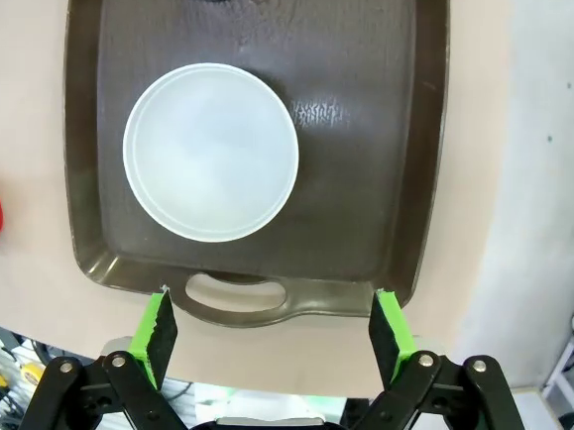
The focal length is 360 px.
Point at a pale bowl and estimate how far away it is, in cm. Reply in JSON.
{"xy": [210, 151], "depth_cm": 26.6}
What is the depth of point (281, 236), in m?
0.29
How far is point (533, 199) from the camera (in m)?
1.10
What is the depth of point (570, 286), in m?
1.18
